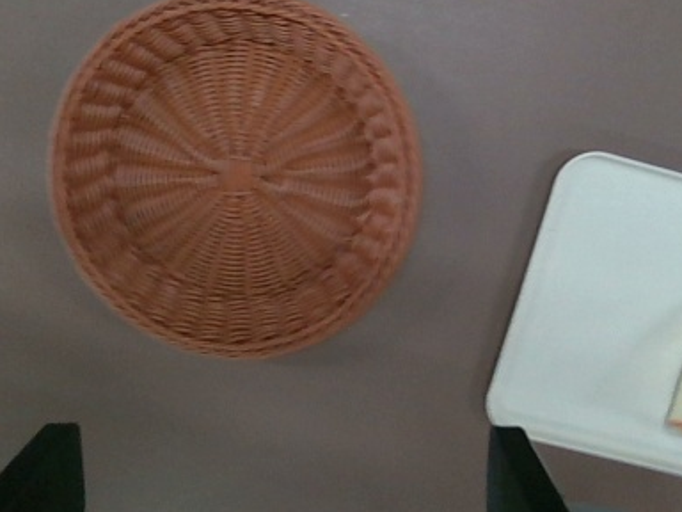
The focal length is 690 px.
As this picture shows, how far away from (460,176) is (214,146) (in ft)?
0.695

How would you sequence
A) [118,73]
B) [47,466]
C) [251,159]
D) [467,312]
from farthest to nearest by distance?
[467,312] → [251,159] → [118,73] → [47,466]

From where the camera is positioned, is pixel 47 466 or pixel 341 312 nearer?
pixel 47 466

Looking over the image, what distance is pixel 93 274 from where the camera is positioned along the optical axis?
55.9cm

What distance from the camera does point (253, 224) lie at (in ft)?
1.929

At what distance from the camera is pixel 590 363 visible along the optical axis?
63.0 centimetres

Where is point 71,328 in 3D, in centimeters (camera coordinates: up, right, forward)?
(-6.4, -24.3, 62.6)

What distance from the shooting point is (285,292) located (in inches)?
23.44

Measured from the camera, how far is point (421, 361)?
63.2cm

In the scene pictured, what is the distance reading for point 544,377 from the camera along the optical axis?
0.633 meters

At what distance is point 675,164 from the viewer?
0.589 meters

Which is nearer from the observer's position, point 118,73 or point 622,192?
point 118,73

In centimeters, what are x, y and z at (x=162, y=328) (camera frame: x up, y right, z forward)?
(-5.8, -14.5, 56.7)

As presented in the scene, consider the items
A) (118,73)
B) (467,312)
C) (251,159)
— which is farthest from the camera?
(467,312)

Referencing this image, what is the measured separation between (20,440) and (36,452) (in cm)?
58.5

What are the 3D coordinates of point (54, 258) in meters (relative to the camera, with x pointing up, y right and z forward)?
(-0.002, -0.254, 0.611)

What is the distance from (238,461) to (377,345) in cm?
17.1

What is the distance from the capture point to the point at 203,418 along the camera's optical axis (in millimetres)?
645

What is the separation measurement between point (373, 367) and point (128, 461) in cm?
24.7

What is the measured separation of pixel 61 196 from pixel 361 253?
0.801 feet

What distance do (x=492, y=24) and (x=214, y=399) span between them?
41.2cm

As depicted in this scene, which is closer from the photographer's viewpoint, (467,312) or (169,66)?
(169,66)

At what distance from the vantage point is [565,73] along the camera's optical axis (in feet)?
1.875
